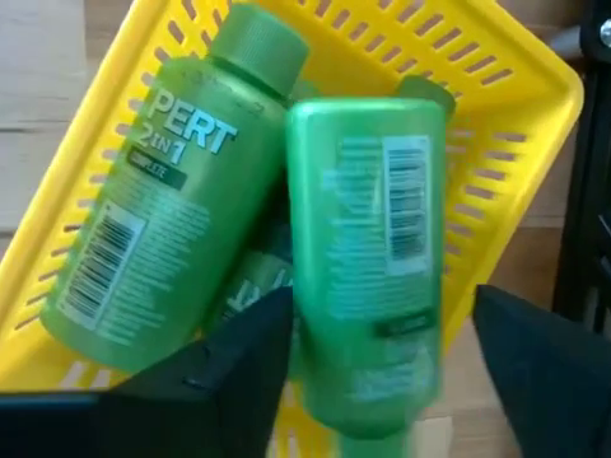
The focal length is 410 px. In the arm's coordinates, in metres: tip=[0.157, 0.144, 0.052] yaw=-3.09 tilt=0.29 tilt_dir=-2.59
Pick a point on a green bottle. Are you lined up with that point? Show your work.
Green bottle: at (363, 255)
Spot straight below the gripper: (391, 298)
Offset right in the picture ~ -0.011 m
Offset up in the picture ~ 0.016 m
Picture right, in the arm's axes = (cos(yaw), sin(yaw)) = (cos(-3.09), sin(-3.09)) = (-0.999, -0.052)
Picture up, in the arm's axes = (-sin(yaw), cos(yaw)) = (0.052, -0.999)
Move = offset right * picture right + offset up * picture up = -0.011 * (-0.999, -0.052) + 0.016 * (0.052, -0.999) = (0.012, -0.015) m
New position = tip + move = (0.157, 0.144) + (0.012, -0.015) = (0.169, 0.129) m
Length of the move = sqrt(0.012**2 + (-0.015)**2) = 0.019 m
Lined up (within 0.02 m)? 0.019 < 0.02, so yes
